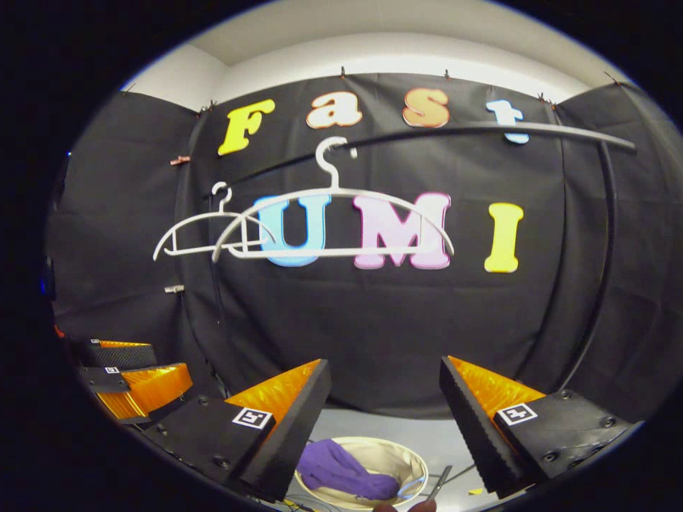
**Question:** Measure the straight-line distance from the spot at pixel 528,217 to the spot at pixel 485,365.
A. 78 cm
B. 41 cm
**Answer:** A

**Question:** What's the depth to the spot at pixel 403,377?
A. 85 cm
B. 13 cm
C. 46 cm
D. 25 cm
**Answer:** A

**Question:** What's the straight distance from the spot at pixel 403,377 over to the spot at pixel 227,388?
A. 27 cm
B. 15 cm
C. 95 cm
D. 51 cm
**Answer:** C

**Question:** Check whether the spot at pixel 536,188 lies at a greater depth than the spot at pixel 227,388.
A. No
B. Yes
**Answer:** A

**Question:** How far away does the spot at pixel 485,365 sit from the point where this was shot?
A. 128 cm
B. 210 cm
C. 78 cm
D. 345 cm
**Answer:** C

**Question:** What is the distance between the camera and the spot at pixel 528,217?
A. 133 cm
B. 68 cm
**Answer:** B

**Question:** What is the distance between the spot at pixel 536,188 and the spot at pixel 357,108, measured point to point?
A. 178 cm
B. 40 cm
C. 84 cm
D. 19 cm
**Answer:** C

